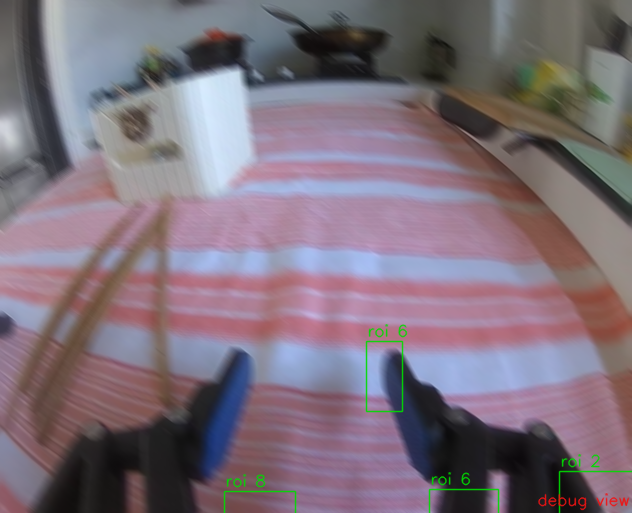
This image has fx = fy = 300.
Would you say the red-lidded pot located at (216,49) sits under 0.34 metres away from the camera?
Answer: no
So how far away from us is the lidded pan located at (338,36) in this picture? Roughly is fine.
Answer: ~0.70 metres
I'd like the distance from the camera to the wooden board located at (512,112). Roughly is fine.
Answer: ~0.32 metres
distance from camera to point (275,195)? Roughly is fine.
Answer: ~0.28 metres
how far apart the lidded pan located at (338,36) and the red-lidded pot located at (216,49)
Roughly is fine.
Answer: ~0.39 metres
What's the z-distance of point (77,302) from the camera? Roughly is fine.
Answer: ~0.18 metres
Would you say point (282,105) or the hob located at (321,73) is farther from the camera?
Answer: the hob located at (321,73)
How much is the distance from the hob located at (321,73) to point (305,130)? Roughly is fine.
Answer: ~0.51 metres
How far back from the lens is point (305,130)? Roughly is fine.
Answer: ~0.46 metres
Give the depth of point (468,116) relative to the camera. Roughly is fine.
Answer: ~0.40 metres
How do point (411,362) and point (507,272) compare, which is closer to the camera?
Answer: point (411,362)
